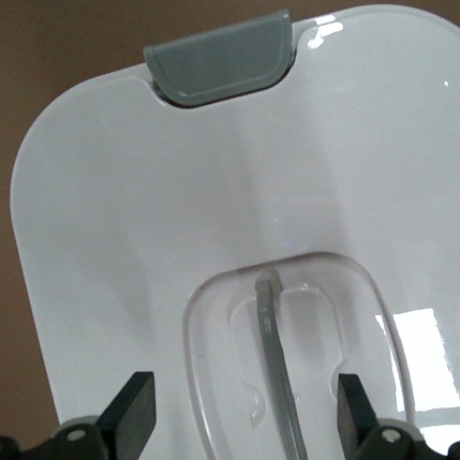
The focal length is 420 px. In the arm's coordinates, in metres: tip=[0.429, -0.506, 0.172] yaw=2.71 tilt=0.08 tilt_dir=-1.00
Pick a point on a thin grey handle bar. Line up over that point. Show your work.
Thin grey handle bar: pixel (280, 361)
Going straight down, the gripper lands at: (253, 379)
Offset right in the picture ≈ 0.013 m
Offset up in the picture ≈ 0.008 m
Picture right, in the arm's axes = (cos(yaw), sin(yaw)) = (cos(2.71), sin(2.71)) = (-0.908, 0.418)
Picture up, in the arm's axes = (-sin(yaw), cos(yaw)) = (-0.418, -0.908)
Move = offset right × picture right + offset up × picture up = 0.013 × (-0.908, 0.418) + 0.008 × (-0.418, -0.908) = (-0.015, -0.002) m
Target = tip + move = (0.429, -0.506) + (-0.015, -0.002) = (0.414, -0.508) m
Distance to move = √((-0.015)² + (-0.002)²) = 0.015 m
Lined up already (within 0.02 m)? 0.015 < 0.02, so yes
